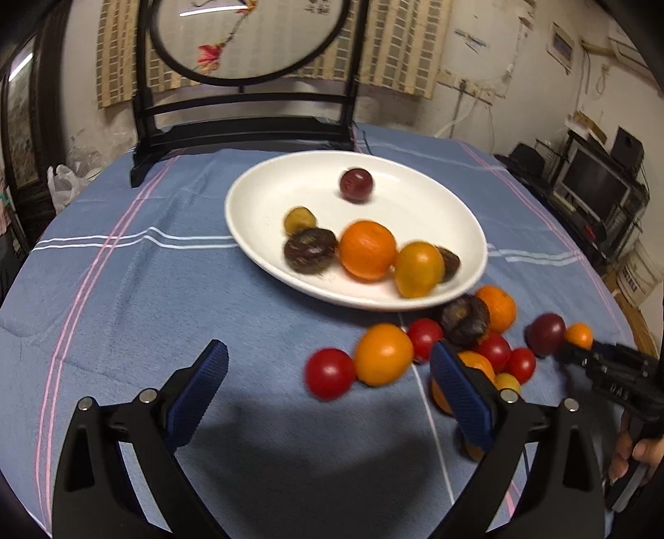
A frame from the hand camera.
Estimate the distance between the camera and the surface at 456,276. Measure in inches. Answer: 7.9
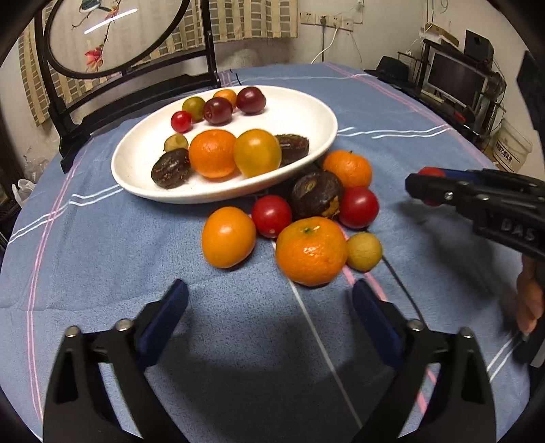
Estimate the distance between the camera and the surface at 131,273. Measure in inches. Answer: 5.2
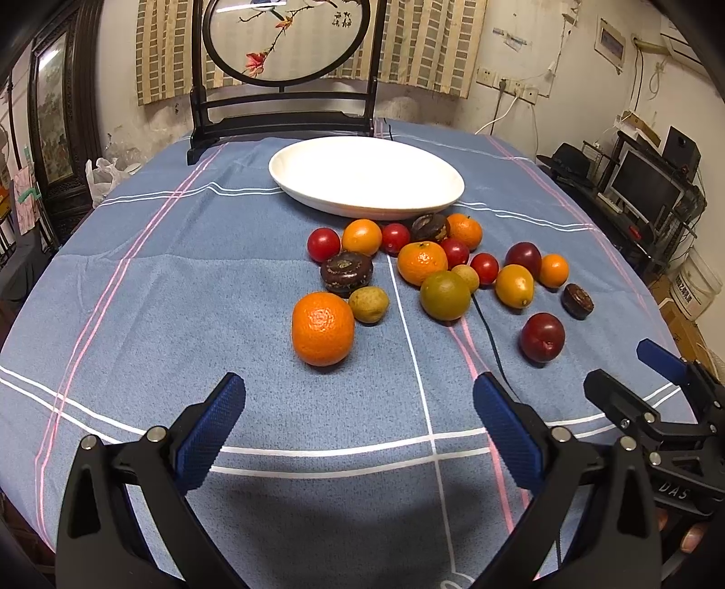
Estimate the distance between the camera and the surface at 311,169. Measure in inches. Answer: 14.5
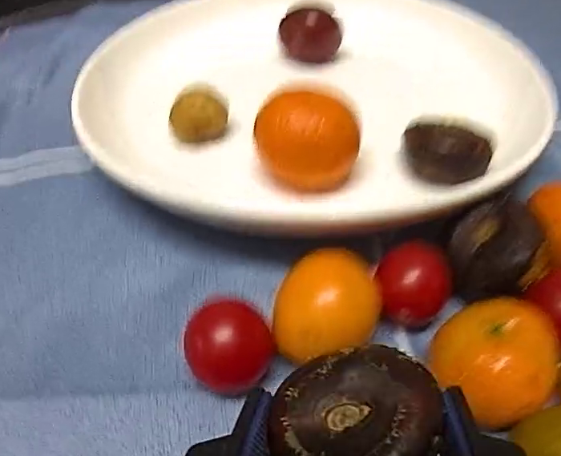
Estimate the distance between the camera and the surface at 244,74. Measure in inches. Answer: 11.5
